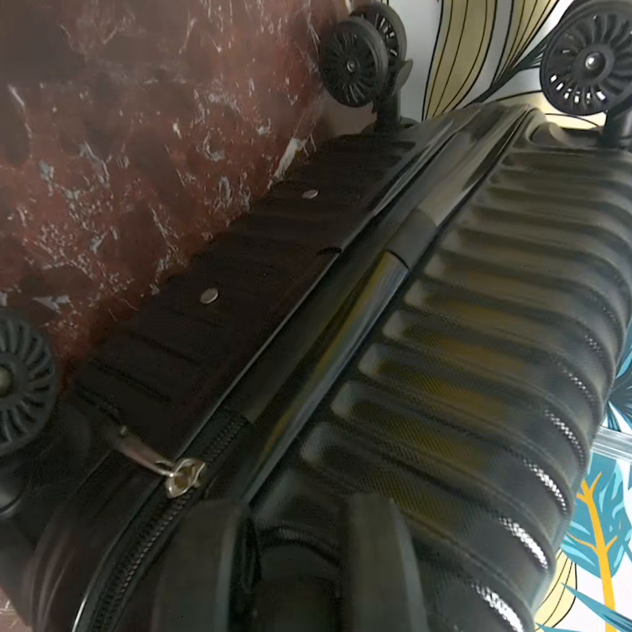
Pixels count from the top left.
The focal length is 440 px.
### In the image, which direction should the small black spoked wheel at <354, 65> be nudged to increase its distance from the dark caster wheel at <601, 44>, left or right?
left

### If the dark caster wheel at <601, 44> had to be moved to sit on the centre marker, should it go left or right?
left

